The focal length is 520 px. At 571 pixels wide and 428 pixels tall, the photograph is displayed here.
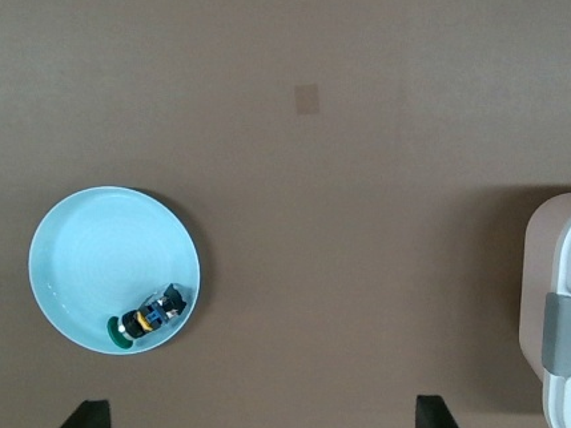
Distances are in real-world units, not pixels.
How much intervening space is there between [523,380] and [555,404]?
0.534 feet

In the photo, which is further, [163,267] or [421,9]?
[163,267]

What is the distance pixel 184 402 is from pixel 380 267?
0.271 m

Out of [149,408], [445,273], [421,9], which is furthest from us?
[149,408]

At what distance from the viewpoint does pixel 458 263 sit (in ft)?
1.787

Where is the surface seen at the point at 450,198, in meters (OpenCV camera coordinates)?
(0.173, -0.016, 0.535)

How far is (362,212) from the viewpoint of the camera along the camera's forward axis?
54.4cm

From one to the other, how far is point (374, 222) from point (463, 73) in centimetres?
17.6

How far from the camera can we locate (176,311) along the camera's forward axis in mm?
543

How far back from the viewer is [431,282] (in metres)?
0.550

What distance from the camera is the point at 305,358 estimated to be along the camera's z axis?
1.883 feet

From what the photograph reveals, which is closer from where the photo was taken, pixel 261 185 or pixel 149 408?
pixel 261 185

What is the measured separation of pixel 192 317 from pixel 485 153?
359 millimetres

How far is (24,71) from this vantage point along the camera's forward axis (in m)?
0.546

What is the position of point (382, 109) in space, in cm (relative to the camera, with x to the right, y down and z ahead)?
(10.0, -10.7, 52.6)

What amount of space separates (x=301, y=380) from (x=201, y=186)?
0.797 feet

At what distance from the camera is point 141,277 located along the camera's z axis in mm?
568

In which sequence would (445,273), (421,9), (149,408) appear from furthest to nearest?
1. (149,408)
2. (445,273)
3. (421,9)

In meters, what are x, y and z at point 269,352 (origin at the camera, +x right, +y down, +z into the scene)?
(-0.018, 0.155, 0.576)

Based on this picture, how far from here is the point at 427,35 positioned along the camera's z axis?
0.511 m

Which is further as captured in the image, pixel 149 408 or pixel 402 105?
pixel 149 408

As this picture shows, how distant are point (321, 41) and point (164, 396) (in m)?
0.428

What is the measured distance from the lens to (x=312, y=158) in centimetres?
53.9
